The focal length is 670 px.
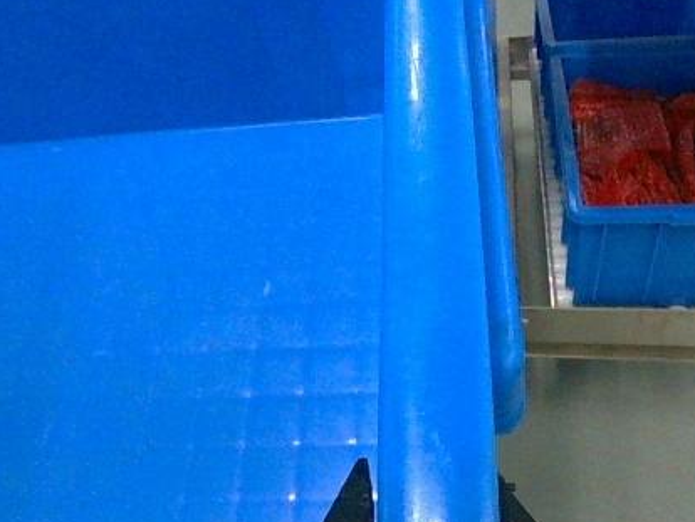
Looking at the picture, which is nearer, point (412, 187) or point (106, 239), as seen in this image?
point (412, 187)

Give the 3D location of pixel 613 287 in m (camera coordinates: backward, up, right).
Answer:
(-0.879, -0.036, 0.351)

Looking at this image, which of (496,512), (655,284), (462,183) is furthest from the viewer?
(655,284)

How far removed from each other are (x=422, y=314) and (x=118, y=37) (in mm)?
250

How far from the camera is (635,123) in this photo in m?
1.076

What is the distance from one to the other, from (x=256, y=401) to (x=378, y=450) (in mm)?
183

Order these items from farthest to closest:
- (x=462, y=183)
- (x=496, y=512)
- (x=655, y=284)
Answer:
(x=655, y=284), (x=462, y=183), (x=496, y=512)

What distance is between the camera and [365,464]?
91 millimetres

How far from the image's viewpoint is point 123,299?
300 mm

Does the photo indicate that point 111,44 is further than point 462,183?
Yes

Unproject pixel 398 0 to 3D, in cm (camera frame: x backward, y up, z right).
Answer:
(-14.8, 5.5, 1.1)

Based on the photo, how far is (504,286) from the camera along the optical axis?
4.31 inches

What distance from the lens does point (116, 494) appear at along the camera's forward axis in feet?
0.827

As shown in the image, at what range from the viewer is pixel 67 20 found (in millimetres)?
293

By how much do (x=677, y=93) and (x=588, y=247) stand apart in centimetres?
48.4

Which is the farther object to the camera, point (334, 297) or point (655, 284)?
point (655, 284)

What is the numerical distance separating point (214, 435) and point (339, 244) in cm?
9.8

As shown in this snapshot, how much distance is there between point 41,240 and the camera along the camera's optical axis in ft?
1.059

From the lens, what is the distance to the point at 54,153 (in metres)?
0.347

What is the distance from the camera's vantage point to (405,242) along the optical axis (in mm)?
109

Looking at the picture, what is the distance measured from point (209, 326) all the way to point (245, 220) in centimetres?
5.4

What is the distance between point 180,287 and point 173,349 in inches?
1.17

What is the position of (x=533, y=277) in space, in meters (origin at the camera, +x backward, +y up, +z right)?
(-0.999, -0.026, 0.277)
